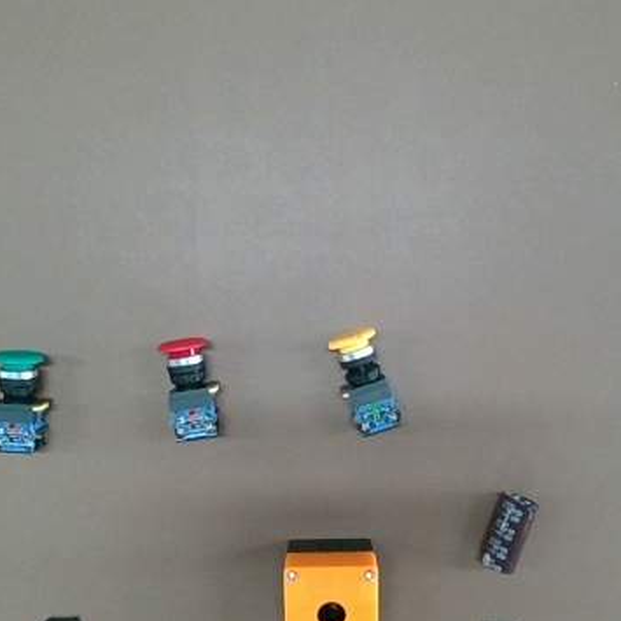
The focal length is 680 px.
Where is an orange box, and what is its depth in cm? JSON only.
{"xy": [331, 574], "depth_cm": 51.4}
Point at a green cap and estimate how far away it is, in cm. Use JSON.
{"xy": [11, 359], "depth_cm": 52.2}
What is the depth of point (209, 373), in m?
0.550
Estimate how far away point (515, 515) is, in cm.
54.9
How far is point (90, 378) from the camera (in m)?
0.549
